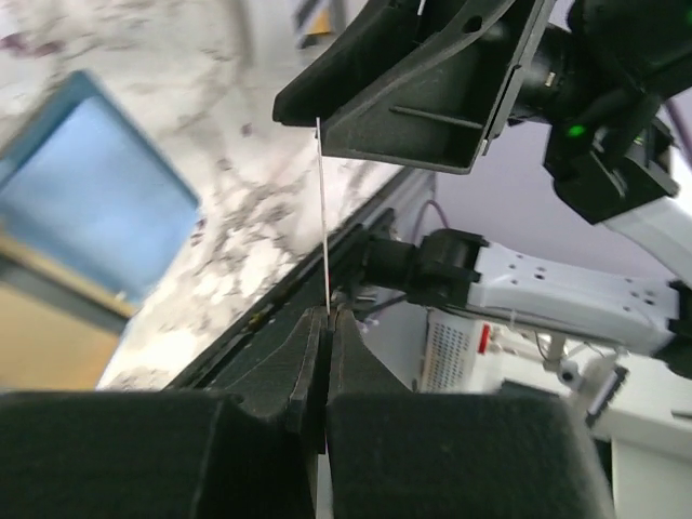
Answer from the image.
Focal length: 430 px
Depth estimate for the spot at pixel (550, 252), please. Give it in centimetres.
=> 75.7 cm
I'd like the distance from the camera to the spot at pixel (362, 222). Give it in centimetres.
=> 54.4 cm
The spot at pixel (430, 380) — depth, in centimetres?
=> 101.4 cm
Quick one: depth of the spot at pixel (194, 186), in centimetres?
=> 27.9 cm
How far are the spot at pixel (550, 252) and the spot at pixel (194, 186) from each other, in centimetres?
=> 66.7 cm
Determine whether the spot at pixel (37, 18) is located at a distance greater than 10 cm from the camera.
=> Yes
